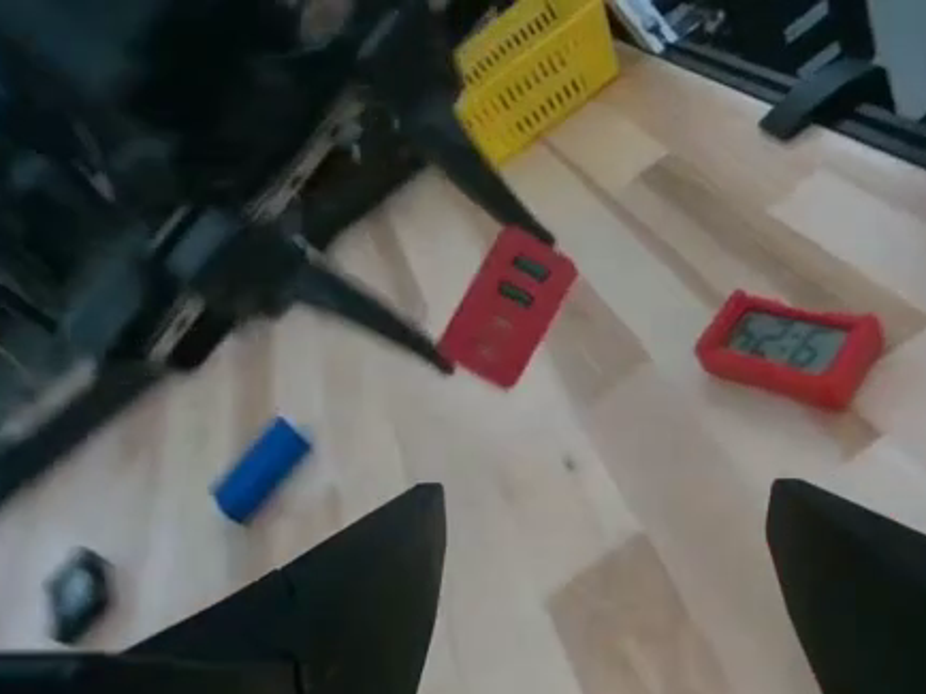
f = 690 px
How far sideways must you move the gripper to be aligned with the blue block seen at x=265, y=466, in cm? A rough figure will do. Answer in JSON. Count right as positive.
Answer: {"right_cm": -18}
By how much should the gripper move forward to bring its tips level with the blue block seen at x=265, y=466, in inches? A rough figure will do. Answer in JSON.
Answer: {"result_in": 11}
